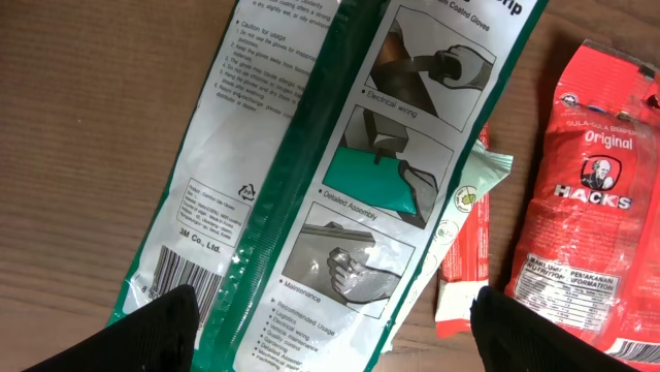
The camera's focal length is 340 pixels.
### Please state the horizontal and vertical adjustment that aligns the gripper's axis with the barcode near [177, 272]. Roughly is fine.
It's 74 mm left and 35 mm down.

